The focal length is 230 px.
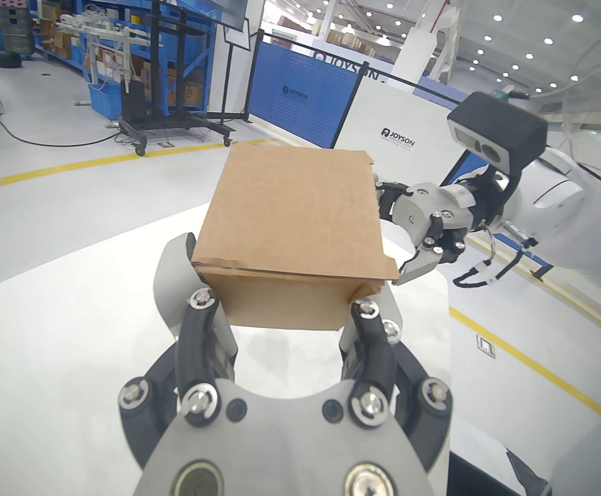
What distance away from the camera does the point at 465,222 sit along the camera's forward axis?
0.216 meters

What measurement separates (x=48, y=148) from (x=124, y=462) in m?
2.301

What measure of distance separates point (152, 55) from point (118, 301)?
7.834 feet

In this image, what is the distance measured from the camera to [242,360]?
0.290 metres

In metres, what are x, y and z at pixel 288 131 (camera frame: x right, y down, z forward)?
(0.025, -1.773, 3.272)

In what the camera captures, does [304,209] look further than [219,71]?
No

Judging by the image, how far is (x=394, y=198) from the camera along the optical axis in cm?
25.9

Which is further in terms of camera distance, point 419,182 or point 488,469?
point 419,182

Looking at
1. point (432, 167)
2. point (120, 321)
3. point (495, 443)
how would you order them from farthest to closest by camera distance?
1. point (432, 167)
2. point (495, 443)
3. point (120, 321)

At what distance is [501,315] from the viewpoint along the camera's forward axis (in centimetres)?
163.0

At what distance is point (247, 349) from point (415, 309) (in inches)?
15.03

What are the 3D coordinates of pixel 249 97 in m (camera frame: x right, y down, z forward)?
(-0.579, -2.328, 3.325)

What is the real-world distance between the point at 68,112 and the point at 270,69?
95.09 inches

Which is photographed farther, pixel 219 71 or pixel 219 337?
pixel 219 71

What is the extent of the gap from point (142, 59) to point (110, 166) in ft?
5.266

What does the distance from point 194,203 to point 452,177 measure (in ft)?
8.976

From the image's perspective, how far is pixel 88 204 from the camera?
4.082 ft

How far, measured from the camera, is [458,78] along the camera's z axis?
15.566 ft

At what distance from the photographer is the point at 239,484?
4.4 centimetres

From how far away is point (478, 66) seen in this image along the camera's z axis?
4.472 meters

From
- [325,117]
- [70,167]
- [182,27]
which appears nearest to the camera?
[70,167]

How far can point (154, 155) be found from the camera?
1.872 m

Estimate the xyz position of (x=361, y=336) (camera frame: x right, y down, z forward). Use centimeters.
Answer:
(2.7, 3.1, 8.1)
